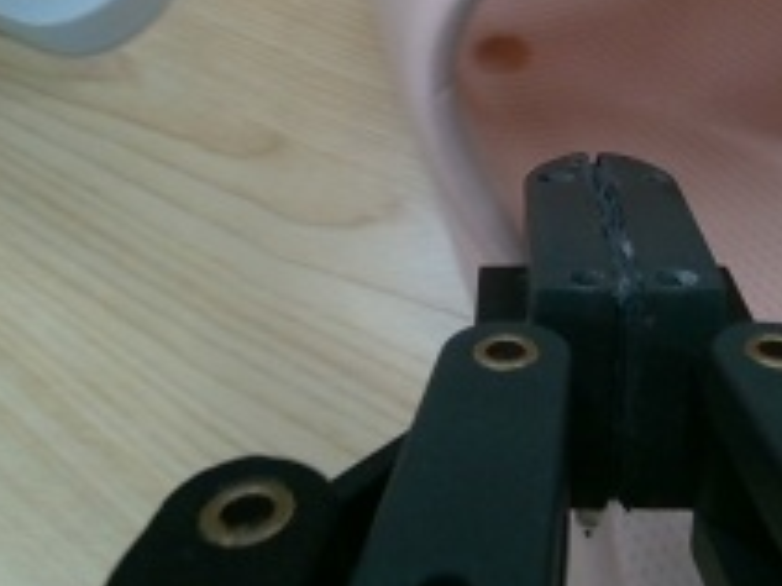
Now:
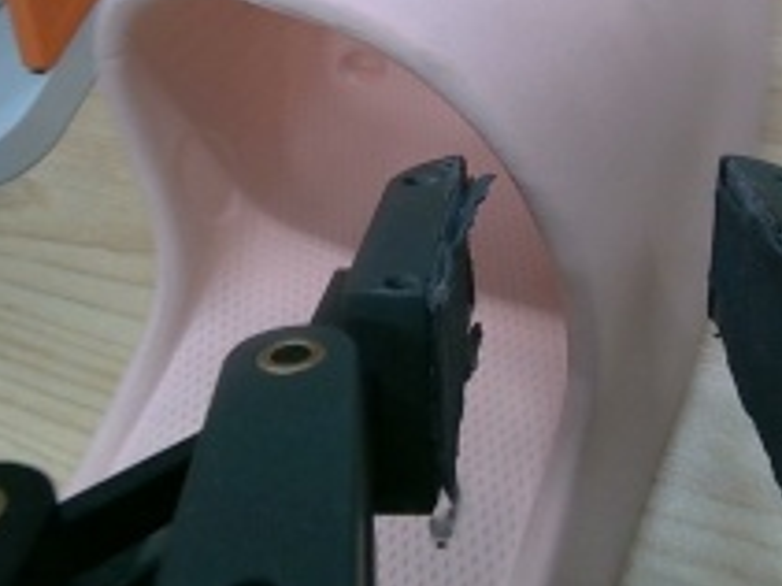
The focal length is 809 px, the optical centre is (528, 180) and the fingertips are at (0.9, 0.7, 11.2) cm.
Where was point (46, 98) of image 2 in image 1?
out of view
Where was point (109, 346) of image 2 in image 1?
[188, 252]
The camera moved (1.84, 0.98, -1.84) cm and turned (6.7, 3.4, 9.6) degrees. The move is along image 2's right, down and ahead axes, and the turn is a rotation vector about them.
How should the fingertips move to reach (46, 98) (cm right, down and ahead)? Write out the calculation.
Match in image 1: out of view, so can't triangulate
Depth by eye ≈ 21.0 cm
Right of the camera = (x - centre x) × depth / focal length = (46 - 528) × 21.0 / 809 = -12.5 cm
Down from the camera = (y - centre y) × depth / focal length = (98 - 180) × 21.0 / 809 = -2.1 cm
From the fingertips = (right, down, depth) - fingertips = (-12.5, -2.1, 21.0) - (0.9, 0.7, 11.2) = (-13.4, -2.8, 9.8) cm
Between the fingers? no
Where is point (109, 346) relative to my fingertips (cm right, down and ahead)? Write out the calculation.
Match in image 1: (188, 252)
Lens distortion: small
Without the rotation = (188, 252) rotated by (-6.7, -3.4, -9.6) degrees = (148, 415)
Shift in y = 415 - 346 = 69 px
Pixels from centre = 415 - 180 = 235 px
Depth = (focal length × move down - pixels from centre × move ahead) / shift = (809 × 0.98 - 235 × (-1.84)) / 69 = (792.82 - (-432.4)) / 69 = 1225.22 / 69 = 17.8 cm
Right of the camera = (x - centre x) × depth / focal length = (109 - 528) × 17.8 / 809 = -9.2 cm
Down from the camera = (y - centre y) × depth / focal length = (346 - 180) × 17.8 / 809 = 3.7 cm
From the fingertips = (right, down, depth) - fingertips = (-9.2, 3.7, 17.8) - (0.9, 0.7, 11.2) = (-10.1, 3.0, 6.6) cm
Between the fingers? no
